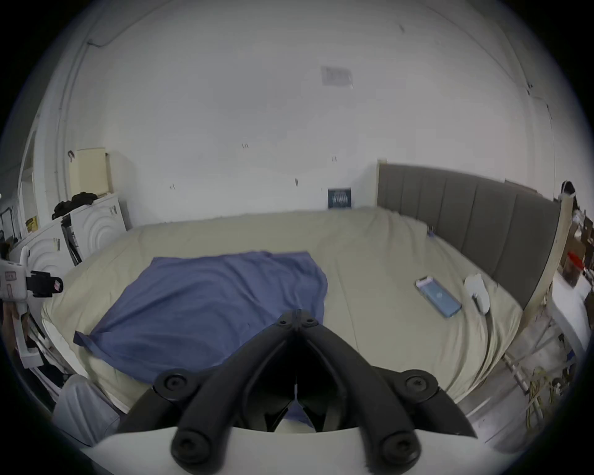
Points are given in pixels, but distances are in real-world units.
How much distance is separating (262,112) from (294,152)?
35.9cm

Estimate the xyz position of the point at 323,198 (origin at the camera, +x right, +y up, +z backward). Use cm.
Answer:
(19.1, 28.3, -123.8)

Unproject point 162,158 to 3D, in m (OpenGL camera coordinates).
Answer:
(-1.052, 0.622, -1.019)

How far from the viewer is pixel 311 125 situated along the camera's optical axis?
3.378ft

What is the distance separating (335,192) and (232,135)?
0.838 m

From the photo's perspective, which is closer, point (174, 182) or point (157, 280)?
point (157, 280)

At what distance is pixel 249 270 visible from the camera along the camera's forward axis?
0.494m

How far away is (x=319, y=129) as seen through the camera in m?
1.042

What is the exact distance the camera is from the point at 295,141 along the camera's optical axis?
1071 mm

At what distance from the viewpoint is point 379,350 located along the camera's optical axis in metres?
0.256

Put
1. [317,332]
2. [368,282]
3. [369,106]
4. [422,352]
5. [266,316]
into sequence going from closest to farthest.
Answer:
[317,332]
[422,352]
[266,316]
[368,282]
[369,106]

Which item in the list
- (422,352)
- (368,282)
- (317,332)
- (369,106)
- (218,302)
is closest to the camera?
(317,332)

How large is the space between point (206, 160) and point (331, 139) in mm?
889

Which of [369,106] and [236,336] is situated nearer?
[236,336]

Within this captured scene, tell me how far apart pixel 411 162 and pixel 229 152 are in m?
1.386

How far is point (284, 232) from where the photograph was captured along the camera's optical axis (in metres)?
0.776

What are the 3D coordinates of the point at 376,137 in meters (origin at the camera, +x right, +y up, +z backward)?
(0.583, 0.738, -1.066)

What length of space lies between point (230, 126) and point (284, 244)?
94.3cm

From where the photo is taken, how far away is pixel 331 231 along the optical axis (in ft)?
2.436

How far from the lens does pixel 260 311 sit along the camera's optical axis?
1.189 feet

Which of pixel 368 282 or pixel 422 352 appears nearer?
pixel 422 352

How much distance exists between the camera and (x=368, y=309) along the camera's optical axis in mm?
350

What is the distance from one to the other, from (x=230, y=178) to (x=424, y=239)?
119.3cm
